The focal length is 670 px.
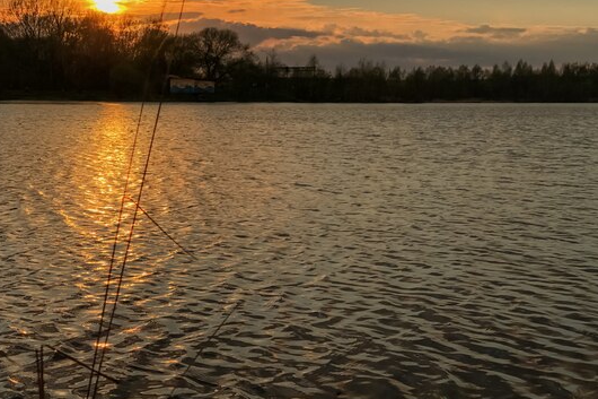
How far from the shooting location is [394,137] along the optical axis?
56210 millimetres

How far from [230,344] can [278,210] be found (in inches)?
414

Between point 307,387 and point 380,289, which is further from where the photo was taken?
point 380,289

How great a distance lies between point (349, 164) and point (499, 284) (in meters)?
21.2

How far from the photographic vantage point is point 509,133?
201 ft

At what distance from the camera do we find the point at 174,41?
142 inches

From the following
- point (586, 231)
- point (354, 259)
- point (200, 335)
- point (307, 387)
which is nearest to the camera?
point (307, 387)

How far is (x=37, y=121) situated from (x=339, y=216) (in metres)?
57.0

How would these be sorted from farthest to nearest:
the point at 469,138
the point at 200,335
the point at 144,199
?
the point at 469,138, the point at 144,199, the point at 200,335

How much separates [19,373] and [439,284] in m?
7.00

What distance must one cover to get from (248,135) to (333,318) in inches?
1832

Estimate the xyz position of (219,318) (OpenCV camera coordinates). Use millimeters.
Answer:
(-1180, 1757, 9980)

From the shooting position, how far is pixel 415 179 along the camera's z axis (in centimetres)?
2703

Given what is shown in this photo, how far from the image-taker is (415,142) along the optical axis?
1941 inches

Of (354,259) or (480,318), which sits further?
(354,259)

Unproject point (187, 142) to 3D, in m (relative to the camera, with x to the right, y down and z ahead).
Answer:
(-7.80, -3.96, 47.02)

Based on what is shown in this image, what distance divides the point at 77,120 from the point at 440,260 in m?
66.6

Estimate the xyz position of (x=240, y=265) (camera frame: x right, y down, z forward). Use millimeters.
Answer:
(-1130, 1271, 13069)

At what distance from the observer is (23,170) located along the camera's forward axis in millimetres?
28186

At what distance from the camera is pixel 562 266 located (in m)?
13.0

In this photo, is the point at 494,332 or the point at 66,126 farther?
the point at 66,126

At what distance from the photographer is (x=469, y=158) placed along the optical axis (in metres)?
36.2

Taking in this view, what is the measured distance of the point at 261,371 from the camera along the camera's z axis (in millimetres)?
8065
